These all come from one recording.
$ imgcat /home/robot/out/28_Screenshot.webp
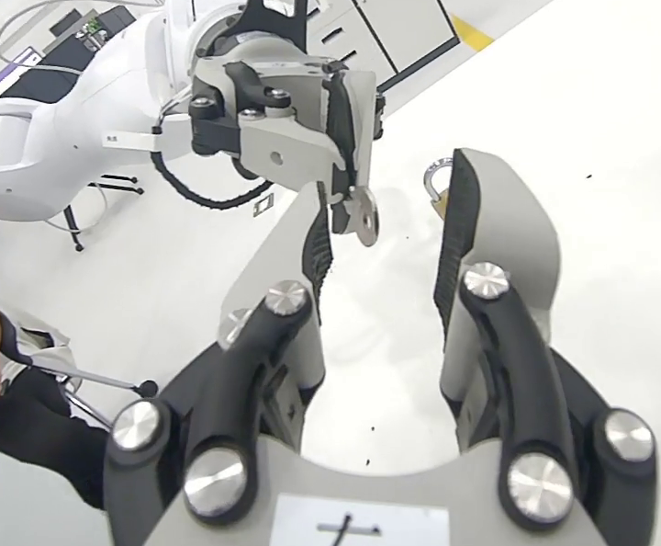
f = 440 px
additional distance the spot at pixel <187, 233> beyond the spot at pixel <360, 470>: 264.2 cm
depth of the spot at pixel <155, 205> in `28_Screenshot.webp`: 372.1 cm
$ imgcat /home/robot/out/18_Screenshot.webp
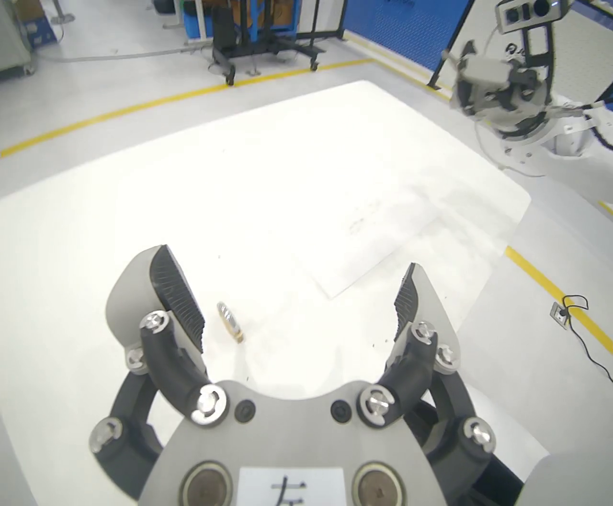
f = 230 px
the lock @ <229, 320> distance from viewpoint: 23.4 cm
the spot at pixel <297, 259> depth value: 34.3 cm
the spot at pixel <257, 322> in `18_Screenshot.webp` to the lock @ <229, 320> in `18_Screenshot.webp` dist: 6.2 cm
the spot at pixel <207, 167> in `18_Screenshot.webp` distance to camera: 40.9 cm
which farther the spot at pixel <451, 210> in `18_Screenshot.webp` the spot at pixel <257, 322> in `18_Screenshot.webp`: the spot at pixel <451, 210> in `18_Screenshot.webp`
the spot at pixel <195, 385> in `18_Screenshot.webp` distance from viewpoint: 6.2 cm
